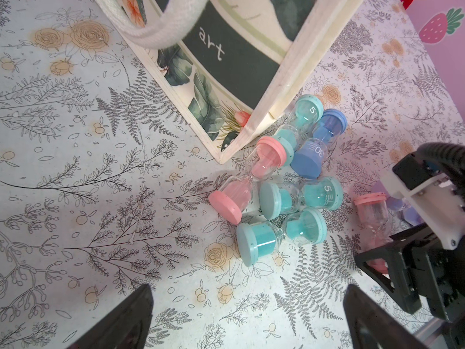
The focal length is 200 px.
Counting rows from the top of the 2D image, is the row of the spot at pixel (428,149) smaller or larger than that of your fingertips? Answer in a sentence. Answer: The row number is smaller for the spot at pixel (428,149).
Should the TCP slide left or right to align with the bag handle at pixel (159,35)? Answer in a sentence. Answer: To reach the bag handle at pixel (159,35), the hand has to go left.
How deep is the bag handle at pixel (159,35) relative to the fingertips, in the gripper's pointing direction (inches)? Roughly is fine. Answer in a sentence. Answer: The gripper's remaining advance to be level with the bag handle at pixel (159,35) is 3 inches.
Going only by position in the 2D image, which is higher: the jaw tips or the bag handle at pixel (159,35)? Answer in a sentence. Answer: The bag handle at pixel (159,35) is higher in the 2D image.
